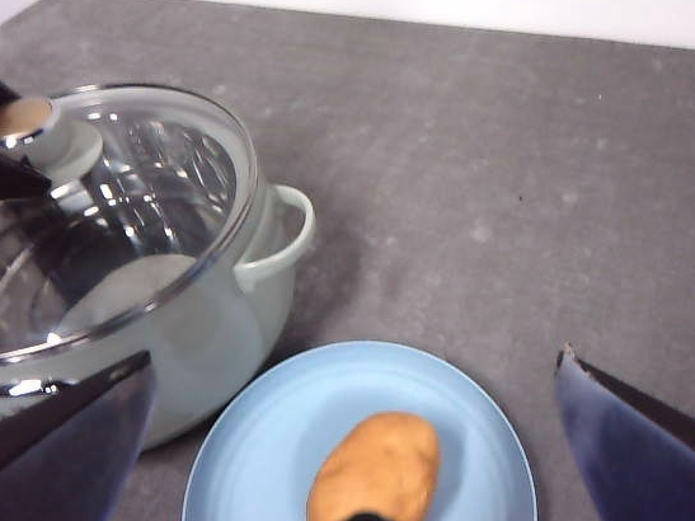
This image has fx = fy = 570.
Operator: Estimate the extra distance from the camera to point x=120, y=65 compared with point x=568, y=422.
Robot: It's 61.8 cm deeper.
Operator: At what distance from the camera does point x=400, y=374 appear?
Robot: Roughly 39.2 cm.
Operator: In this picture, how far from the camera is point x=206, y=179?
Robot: Close to 42.0 cm.
